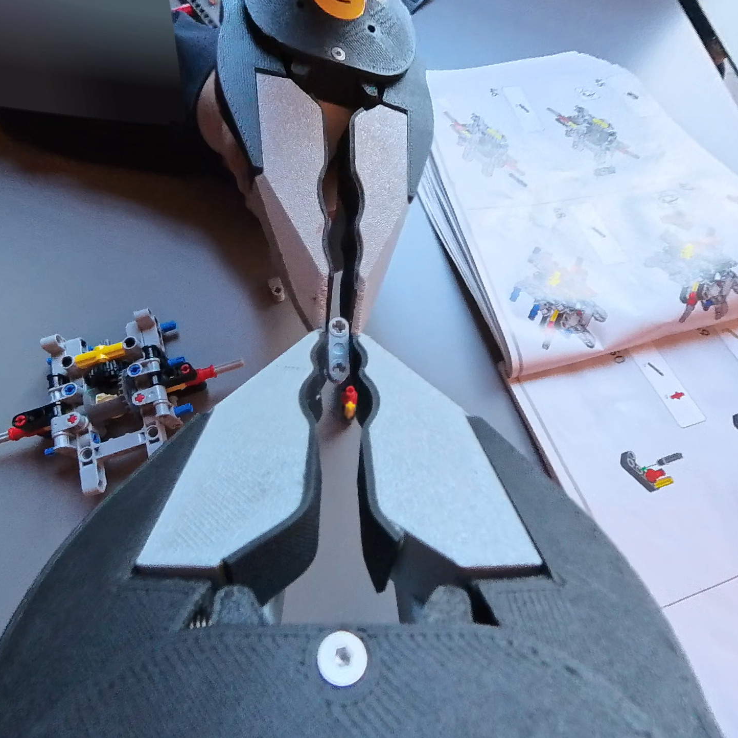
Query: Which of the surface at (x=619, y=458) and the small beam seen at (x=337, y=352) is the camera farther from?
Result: Probably the surface at (x=619, y=458).
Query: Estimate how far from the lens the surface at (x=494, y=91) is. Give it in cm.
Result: It's roughly 34.3 centimeters from the lens.
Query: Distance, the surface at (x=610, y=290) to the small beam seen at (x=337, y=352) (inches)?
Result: About 7.7 inches.
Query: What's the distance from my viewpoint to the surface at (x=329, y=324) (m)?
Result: 0.150 meters, roughly.
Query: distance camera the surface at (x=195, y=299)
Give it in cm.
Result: 24.7 centimeters, roughly.
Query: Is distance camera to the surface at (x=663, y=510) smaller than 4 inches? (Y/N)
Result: N
